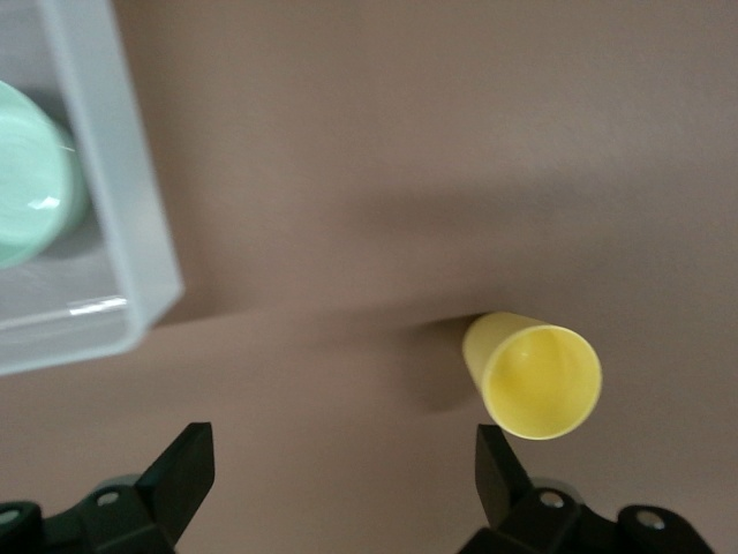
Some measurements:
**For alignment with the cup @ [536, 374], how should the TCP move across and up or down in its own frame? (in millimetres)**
Right by 133 mm; down by 22 mm.

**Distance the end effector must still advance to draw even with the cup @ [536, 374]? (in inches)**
6.7 in.

